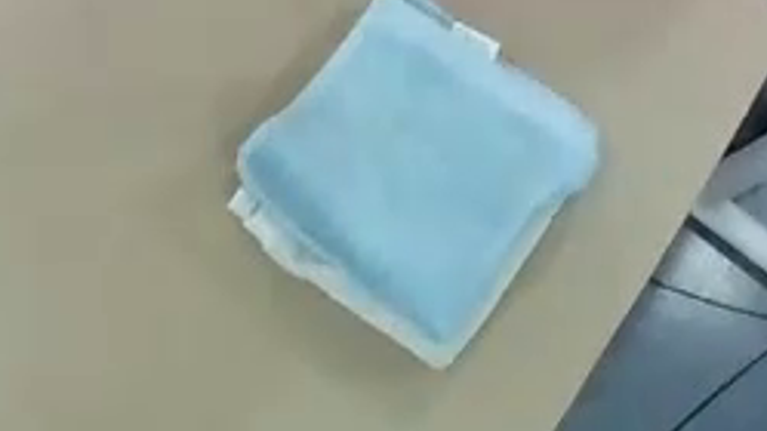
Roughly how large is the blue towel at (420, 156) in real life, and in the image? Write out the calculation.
Actual size ≈ 18.7 cm
Edge pixels: (323, 287), (498, 53)
Apparent size = √((498 - 323)² + (287 - 53)²) = 292 px
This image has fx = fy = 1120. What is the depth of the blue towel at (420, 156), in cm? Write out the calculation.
Distance from the camera = focal length · actual size / apparent size = 1120 · 18.7 / 292 = 71.7 cm
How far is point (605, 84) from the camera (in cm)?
74.8
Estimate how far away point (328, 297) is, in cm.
70.2
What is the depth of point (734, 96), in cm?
76.6
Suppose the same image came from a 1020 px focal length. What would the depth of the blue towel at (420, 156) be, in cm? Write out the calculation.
Distance from the camera = focal length · actual size / apparent size = 1020 · 18.7 / 292 = 65.3 cm
